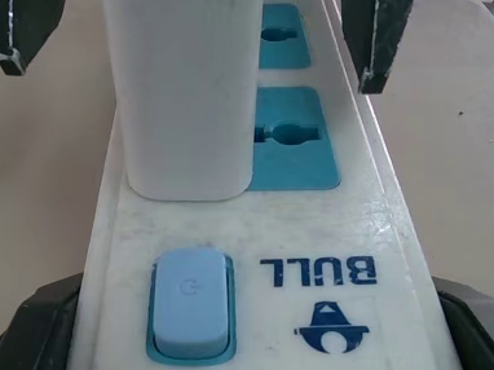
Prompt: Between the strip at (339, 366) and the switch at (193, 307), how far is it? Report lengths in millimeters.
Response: About 22 mm

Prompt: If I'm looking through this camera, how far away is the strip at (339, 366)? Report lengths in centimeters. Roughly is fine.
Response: About 7 cm

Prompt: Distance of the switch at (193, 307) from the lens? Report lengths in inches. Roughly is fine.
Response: About 3 in

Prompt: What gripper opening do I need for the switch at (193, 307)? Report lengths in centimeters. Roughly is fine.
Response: About 1 cm

